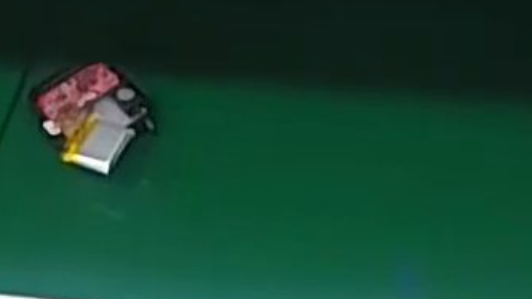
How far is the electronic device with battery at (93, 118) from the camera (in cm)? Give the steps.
Opposite edges: (49, 79), (110, 174)
Real span ≈ 4.3 cm
Span in the image = √((110 - 49)² + (174 - 79)²) = 113 px
Focal length ≈ 1010 px
Distance from the camera = focal length · real span / span in the image = 1010 · 4.3 / 113 = 38.4 cm
